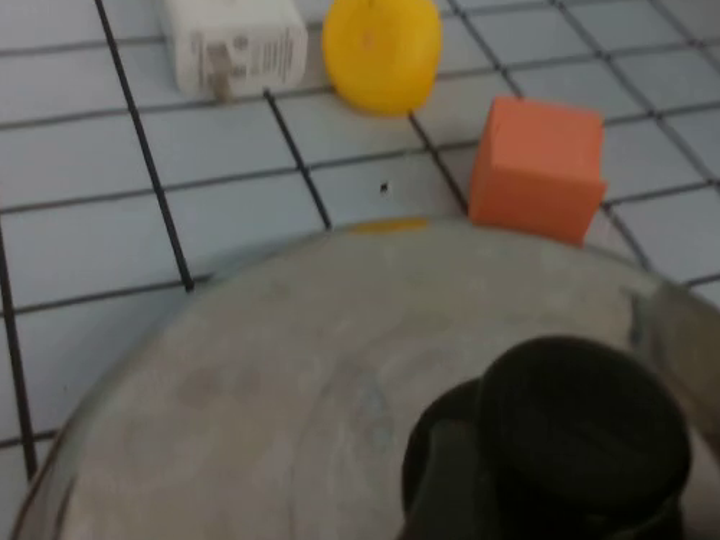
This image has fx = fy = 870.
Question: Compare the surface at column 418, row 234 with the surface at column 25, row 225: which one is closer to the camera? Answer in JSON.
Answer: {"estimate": "surface at column 418, row 234"}

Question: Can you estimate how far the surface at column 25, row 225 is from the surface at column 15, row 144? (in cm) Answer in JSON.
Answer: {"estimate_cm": 3.9}

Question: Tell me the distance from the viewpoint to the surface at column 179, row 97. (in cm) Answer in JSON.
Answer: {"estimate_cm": 31.4}

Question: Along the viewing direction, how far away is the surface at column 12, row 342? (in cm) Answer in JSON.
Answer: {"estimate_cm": 23.2}

